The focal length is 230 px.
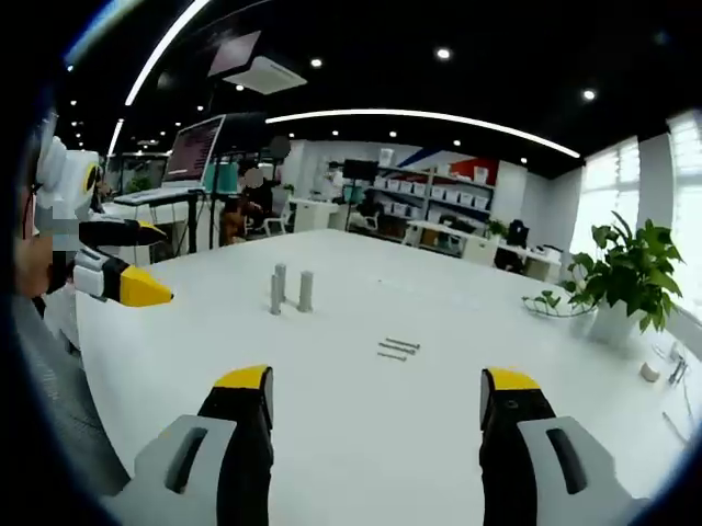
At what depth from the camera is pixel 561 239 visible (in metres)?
3.42

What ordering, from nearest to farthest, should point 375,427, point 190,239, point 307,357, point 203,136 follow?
point 375,427 → point 307,357 → point 203,136 → point 190,239

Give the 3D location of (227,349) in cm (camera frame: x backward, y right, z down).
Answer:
(-23.7, -17.0, 10.0)

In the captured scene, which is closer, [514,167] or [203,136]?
[203,136]

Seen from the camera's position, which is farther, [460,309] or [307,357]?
[460,309]

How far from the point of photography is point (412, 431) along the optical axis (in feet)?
0.58

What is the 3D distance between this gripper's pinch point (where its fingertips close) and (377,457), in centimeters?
10.0

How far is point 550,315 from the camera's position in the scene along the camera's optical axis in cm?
50.3

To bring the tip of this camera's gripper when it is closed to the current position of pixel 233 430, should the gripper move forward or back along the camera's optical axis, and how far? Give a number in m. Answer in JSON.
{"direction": "back", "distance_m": 0.053}

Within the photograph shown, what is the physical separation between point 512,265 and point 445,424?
4199mm

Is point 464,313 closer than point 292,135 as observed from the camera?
Yes

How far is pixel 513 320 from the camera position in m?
0.46

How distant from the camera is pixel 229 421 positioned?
7.8 centimetres

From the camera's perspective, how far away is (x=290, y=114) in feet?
13.46

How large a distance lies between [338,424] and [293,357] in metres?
0.11

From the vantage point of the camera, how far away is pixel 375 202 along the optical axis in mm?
5614

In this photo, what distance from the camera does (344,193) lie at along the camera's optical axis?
4.18m

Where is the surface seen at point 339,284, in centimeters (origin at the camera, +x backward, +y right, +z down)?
(-51.2, -5.8, 3.7)

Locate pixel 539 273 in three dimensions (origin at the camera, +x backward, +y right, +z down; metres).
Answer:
(-2.711, 2.536, 0.082)

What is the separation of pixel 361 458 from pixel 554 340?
0.48 m

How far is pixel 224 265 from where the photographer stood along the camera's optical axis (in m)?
0.48

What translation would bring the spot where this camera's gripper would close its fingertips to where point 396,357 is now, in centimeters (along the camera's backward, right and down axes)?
(-16.7, 3.7, 5.9)

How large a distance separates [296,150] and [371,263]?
6.43m

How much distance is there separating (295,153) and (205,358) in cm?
682.1

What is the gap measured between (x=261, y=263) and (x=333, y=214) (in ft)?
12.13

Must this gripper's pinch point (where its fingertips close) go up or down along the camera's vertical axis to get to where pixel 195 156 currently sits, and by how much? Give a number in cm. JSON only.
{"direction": "up", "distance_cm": 42.6}

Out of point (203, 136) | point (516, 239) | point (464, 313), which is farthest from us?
point (516, 239)
